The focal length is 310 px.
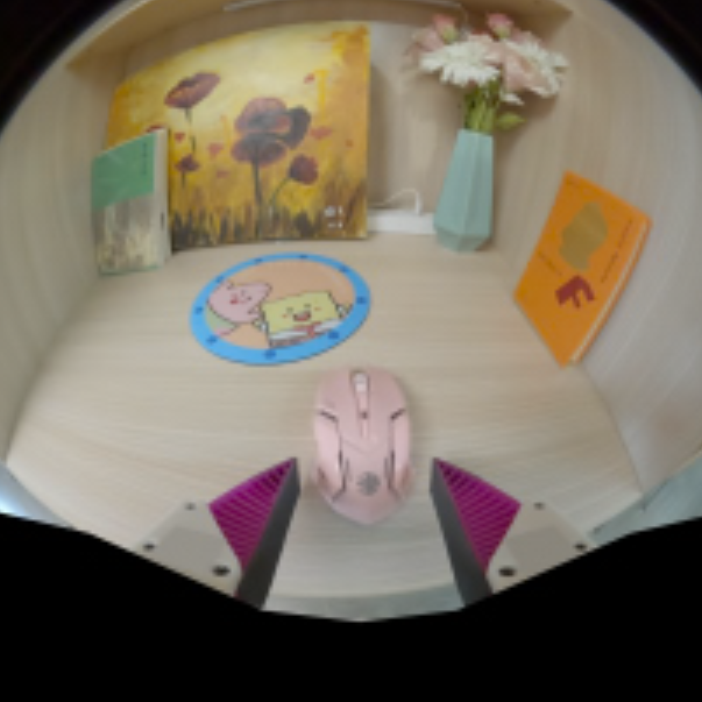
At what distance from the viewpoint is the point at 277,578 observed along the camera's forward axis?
0.146m

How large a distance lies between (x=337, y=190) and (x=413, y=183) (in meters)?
0.174

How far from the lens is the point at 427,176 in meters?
0.484

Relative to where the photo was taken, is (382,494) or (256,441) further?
(256,441)

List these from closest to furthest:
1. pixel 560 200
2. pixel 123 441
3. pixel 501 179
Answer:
pixel 123 441
pixel 560 200
pixel 501 179

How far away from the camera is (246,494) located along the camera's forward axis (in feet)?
0.377

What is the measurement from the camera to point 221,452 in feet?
0.690

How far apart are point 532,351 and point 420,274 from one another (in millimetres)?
180

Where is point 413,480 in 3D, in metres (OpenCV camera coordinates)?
(0.044, 0.092, 0.201)

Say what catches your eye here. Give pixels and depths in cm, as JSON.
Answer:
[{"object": "pale wood table", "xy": [110, 392], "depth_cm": 23.9}, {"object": "small pink plastic mouse", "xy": [364, 441], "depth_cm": 18.2}, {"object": "round blue mouse mat", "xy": [281, 305], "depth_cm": 33.6}]

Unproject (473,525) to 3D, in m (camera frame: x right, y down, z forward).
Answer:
(0.043, 0.063, 0.089)

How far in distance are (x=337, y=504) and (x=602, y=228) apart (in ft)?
1.083

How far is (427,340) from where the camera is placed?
30.5 centimetres

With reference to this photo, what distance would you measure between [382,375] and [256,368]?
0.118 m

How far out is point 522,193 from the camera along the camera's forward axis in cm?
37.1

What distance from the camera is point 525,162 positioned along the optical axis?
34.0 cm

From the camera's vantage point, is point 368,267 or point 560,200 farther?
point 368,267

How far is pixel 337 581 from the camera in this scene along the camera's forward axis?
0.147 m
